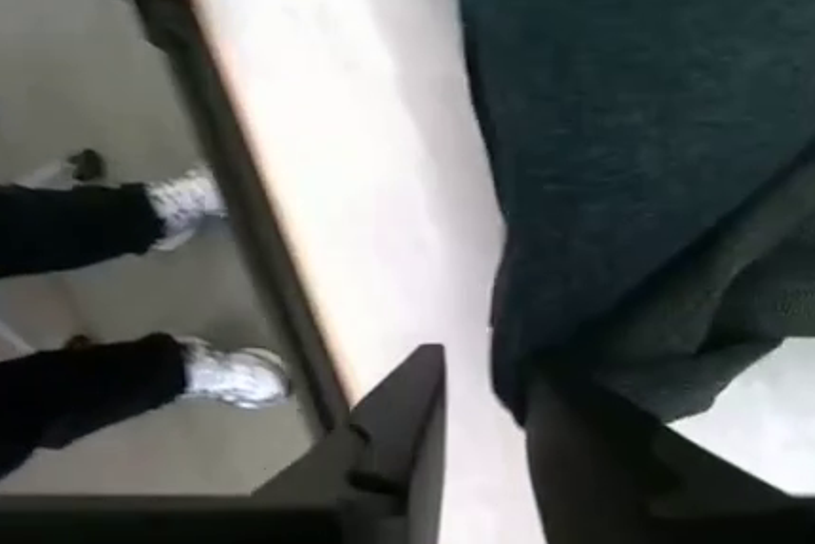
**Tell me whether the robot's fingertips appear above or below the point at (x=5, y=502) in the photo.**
In the photo, the robot's fingertips are above the point at (x=5, y=502).

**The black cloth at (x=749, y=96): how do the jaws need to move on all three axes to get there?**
Travel 2.6 inches right, 1.7 inches up and 2.2 inches forward.

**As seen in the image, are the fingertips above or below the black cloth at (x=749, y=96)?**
In the image, the fingertips are below the black cloth at (x=749, y=96).

